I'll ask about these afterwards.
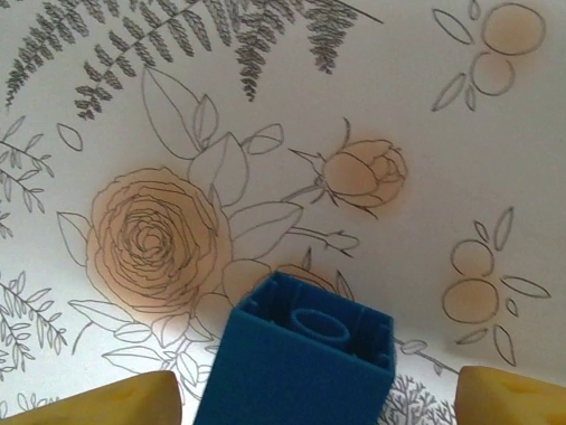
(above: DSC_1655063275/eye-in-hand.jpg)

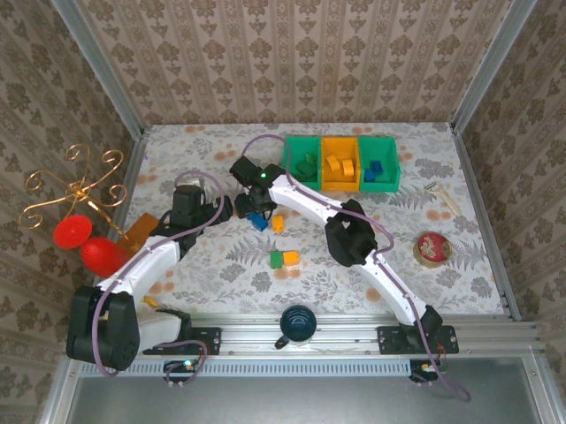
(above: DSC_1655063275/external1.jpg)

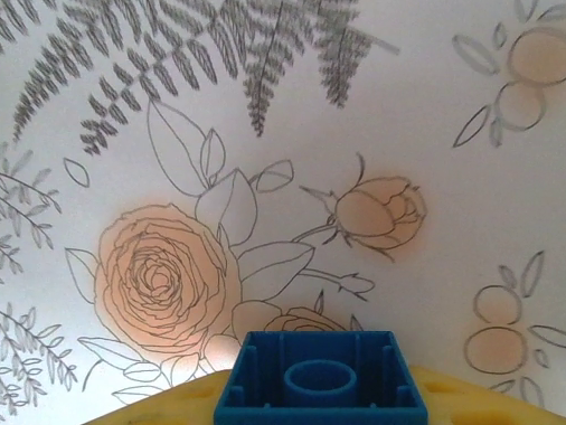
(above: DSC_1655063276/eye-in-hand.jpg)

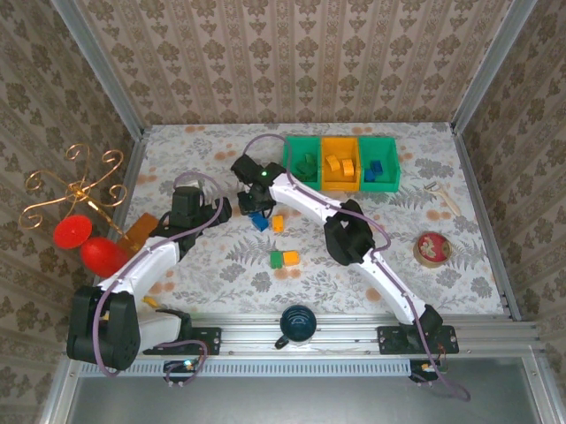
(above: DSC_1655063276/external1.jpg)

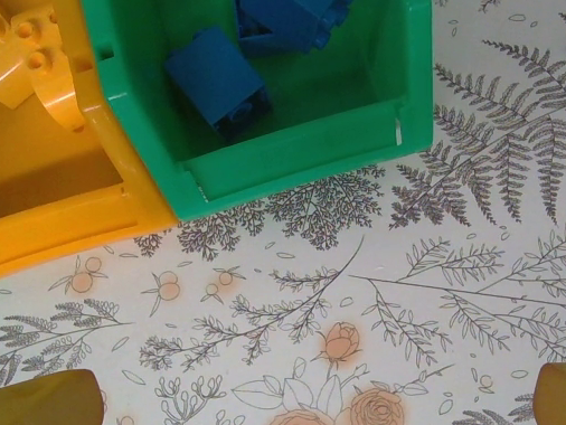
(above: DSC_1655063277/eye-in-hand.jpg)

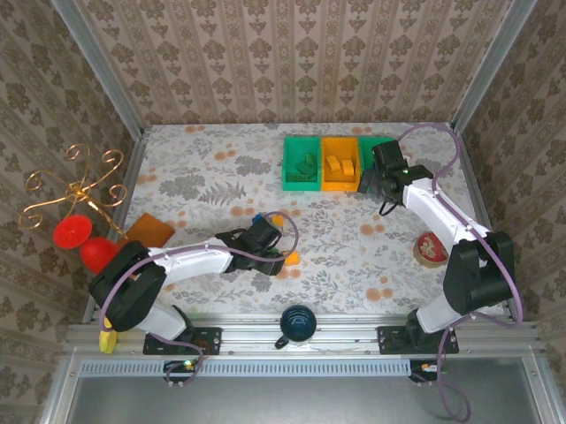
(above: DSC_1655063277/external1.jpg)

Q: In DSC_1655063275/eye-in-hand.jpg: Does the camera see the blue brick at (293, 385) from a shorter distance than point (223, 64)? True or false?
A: True.
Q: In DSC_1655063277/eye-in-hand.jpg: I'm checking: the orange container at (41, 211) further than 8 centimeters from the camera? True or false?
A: True.
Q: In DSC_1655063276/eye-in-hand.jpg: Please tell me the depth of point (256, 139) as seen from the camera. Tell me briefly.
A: Maybe 10.1 centimeters.
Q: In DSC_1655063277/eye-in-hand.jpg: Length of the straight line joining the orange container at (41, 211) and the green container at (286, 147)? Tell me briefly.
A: Roughly 11.0 centimeters.
